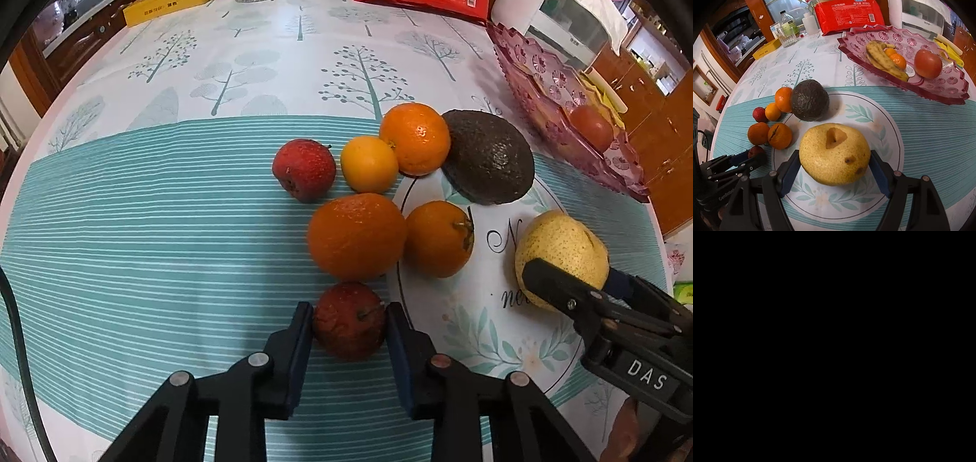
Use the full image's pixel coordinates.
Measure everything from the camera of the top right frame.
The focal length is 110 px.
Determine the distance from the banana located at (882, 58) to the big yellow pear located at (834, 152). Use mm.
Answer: 162 mm
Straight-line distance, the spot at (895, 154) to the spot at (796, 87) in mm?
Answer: 166 mm
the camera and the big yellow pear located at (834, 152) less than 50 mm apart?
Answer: Nope
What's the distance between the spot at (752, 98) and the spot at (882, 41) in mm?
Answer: 395 mm
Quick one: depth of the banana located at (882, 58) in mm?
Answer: 144 mm
